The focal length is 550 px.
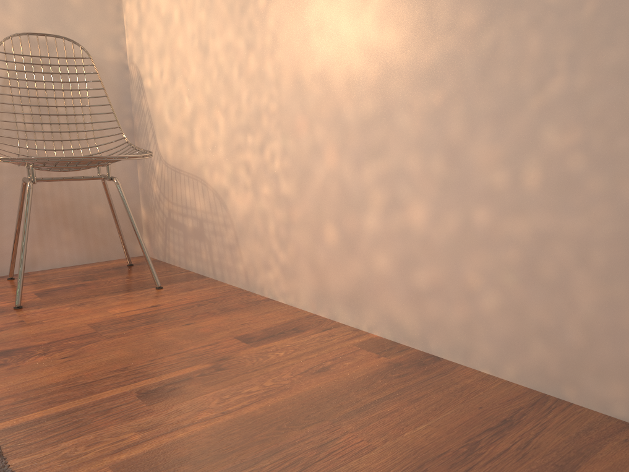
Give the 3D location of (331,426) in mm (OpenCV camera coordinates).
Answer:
(31, 346, 967)

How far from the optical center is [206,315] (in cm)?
163

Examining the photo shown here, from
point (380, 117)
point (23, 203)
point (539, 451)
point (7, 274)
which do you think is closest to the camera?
point (539, 451)

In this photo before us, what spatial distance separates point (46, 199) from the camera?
222cm

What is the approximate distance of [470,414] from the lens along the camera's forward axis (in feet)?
3.32

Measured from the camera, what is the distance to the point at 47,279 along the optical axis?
6.84 feet

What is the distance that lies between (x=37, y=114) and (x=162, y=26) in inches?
22.3

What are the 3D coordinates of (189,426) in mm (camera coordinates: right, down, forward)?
(-229, 348, 971)

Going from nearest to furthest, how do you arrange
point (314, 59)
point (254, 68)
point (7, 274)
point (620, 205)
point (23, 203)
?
point (620, 205), point (314, 59), point (254, 68), point (23, 203), point (7, 274)

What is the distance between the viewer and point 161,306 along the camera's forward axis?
1.72 meters

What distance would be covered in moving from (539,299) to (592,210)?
0.20 meters

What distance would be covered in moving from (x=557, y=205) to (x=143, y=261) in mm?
1823

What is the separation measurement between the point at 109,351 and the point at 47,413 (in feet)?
1.05

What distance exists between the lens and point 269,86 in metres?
1.67

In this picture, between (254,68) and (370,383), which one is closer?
(370,383)

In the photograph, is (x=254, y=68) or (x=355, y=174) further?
(x=254, y=68)

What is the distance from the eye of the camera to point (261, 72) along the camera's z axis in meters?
1.69

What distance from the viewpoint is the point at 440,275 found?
1265 mm

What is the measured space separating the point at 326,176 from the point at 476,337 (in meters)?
0.60

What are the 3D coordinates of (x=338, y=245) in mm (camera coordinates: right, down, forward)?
(67, 28, 1519)

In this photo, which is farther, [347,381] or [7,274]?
[7,274]

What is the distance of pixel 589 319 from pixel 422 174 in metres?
0.48

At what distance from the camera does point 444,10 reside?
119cm
